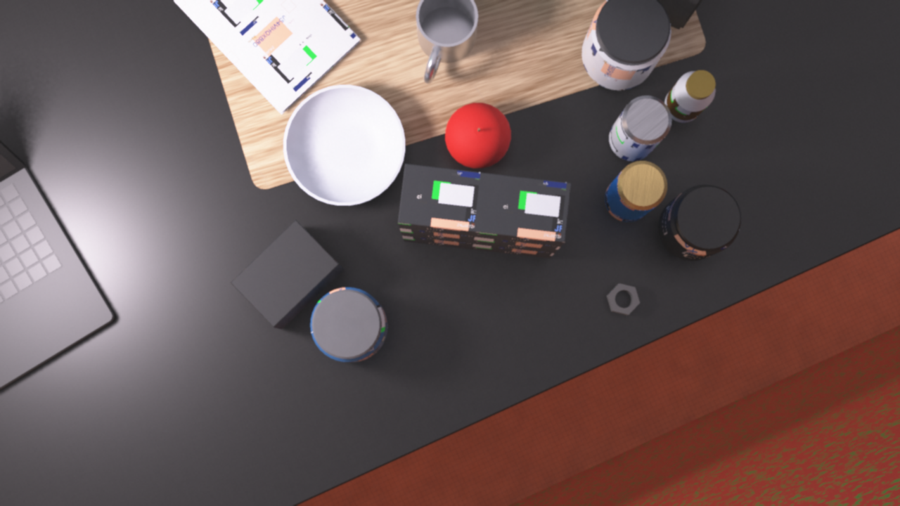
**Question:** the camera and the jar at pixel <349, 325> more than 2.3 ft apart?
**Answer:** yep

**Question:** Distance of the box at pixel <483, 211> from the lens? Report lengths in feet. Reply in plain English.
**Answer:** About 4.9 ft.

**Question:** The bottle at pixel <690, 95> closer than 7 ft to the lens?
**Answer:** yep

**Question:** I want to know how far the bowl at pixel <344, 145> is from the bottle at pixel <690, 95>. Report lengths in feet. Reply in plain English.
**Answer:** roughly 1.3 ft

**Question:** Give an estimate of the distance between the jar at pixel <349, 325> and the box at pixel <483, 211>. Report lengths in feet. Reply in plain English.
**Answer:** Somewhere around 0.7 ft.

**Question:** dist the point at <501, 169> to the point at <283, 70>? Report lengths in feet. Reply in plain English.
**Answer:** Best guess: 0.9 ft.

